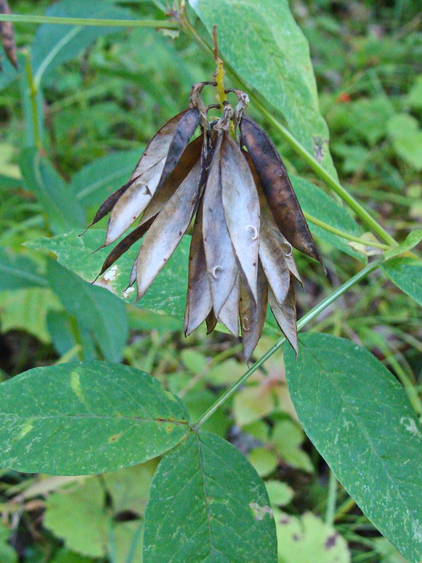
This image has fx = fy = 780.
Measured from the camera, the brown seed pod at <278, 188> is 13.3 cm away.
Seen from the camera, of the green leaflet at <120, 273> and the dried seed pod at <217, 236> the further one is the green leaflet.
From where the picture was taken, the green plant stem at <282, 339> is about 16.2 cm away.
